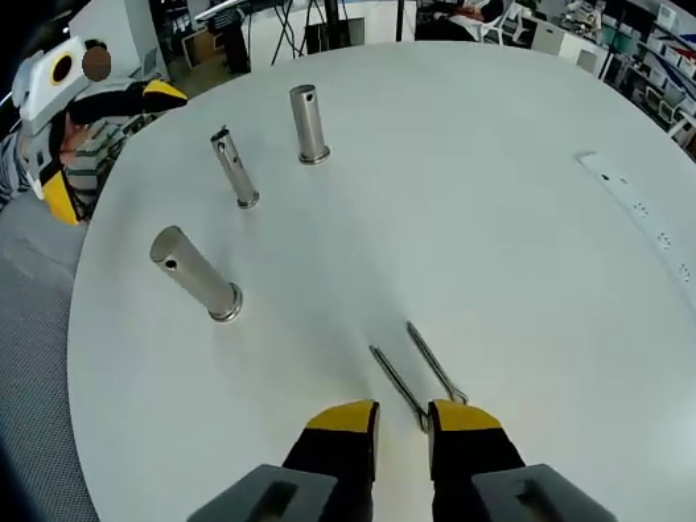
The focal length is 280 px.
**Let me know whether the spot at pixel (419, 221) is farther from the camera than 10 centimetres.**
Yes

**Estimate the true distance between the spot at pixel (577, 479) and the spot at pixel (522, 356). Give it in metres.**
Looks like 0.089 metres.

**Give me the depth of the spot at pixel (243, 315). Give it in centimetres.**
About 15.8 centimetres from the camera.

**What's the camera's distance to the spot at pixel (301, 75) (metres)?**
0.358 metres, roughly.

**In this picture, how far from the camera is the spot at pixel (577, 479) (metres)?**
It's about 0.077 metres away.

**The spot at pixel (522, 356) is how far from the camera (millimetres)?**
Estimated at 124 millimetres.

